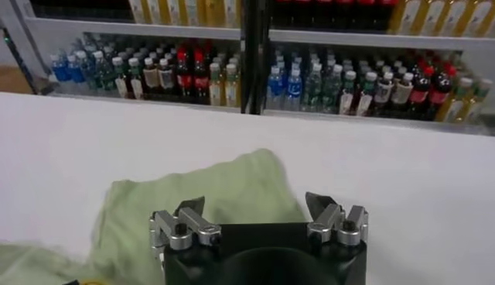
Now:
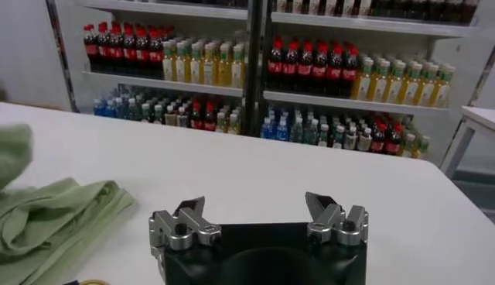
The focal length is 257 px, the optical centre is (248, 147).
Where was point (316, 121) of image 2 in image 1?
[340, 68]
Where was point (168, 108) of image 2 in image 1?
[147, 61]
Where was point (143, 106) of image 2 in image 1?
[114, 61]
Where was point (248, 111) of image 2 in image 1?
[250, 58]
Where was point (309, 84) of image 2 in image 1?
[332, 16]
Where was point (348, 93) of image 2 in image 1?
[386, 25]
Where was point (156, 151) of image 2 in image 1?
[78, 166]
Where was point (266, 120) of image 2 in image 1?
[273, 69]
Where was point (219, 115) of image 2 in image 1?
[212, 66]
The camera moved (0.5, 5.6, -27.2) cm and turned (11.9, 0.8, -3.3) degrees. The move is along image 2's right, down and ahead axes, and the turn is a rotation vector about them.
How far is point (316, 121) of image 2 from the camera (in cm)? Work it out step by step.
Match in image 1: (340, 68)
Lens distortion: small
Without the rotation = (340, 68) rotated by (-11.9, -0.8, 3.3) degrees = (335, 129)
Parallax in x = 335 − 316 = 19 px
Pixels from centre = 335 − 248 = 87 px
Depth = (focal length × move right − pixels from centre × move ahead) / parallax = (257 × 0.5 − 87 × (-27.2)) / 19 = (128.5 − (-2366.4)) / 19 = 2494.9 / 19 = 131.3 cm
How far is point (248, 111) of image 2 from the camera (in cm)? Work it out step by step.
Match in image 1: (250, 58)
Lens distortion: small
Without the rotation = (250, 58) rotated by (-11.9, -0.8, 3.3) degrees = (250, 115)
Parallax in y = 115 − 111 = 4 px, too small to triangulate
Depth ≈ 124.9 cm
